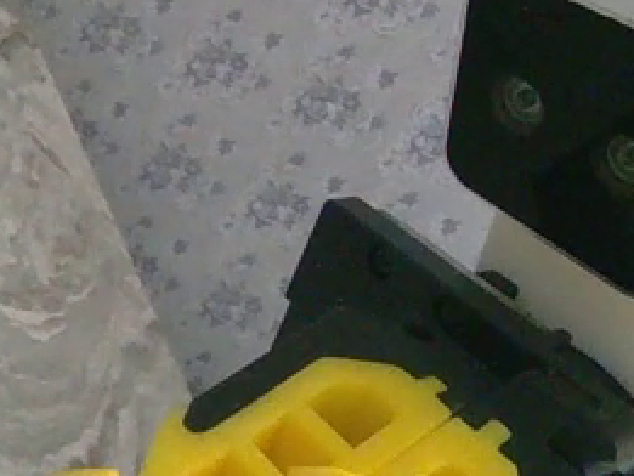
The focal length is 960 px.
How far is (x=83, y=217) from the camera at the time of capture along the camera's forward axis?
62.3 cm

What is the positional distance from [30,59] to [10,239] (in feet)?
0.528

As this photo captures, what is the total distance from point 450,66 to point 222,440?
0.576m

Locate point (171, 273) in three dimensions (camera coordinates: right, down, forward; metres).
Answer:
(-0.115, 0.027, 0.744)

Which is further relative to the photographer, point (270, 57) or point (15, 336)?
point (270, 57)

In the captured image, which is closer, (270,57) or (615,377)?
(615,377)

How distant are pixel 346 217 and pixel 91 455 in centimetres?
39.3

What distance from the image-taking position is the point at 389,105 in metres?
0.695

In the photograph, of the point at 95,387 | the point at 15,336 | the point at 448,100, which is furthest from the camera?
the point at 448,100

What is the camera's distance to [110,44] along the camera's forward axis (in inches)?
27.90

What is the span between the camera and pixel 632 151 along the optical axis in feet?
0.447

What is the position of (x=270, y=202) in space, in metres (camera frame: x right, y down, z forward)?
(-0.036, -0.027, 0.722)

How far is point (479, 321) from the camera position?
0.165 m

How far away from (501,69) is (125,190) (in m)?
0.615

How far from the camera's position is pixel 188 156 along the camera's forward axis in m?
0.722

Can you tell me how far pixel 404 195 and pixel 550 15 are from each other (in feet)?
1.888

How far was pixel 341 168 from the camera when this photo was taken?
71.0 cm

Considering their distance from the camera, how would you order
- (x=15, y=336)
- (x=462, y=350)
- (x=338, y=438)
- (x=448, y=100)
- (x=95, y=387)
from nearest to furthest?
1. (x=338, y=438)
2. (x=462, y=350)
3. (x=15, y=336)
4. (x=95, y=387)
5. (x=448, y=100)

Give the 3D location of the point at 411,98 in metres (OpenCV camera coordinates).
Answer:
(0.066, -0.100, 0.691)

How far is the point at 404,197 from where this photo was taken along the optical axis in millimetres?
709

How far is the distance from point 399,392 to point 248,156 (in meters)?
0.577

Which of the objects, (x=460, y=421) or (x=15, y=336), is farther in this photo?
(x=15, y=336)

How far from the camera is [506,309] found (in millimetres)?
171
